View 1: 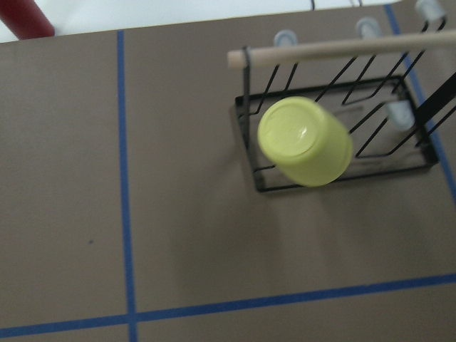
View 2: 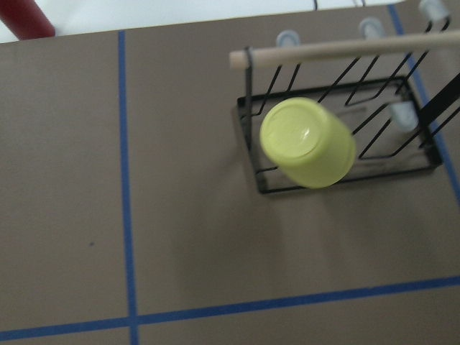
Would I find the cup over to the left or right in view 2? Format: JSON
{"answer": "right"}
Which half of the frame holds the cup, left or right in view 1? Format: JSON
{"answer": "right"}
